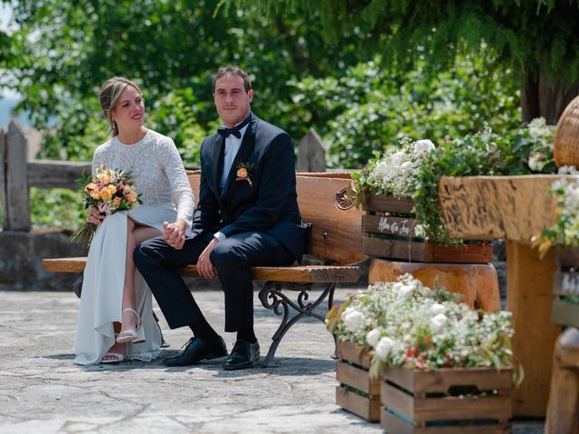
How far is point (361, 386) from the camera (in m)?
9.007
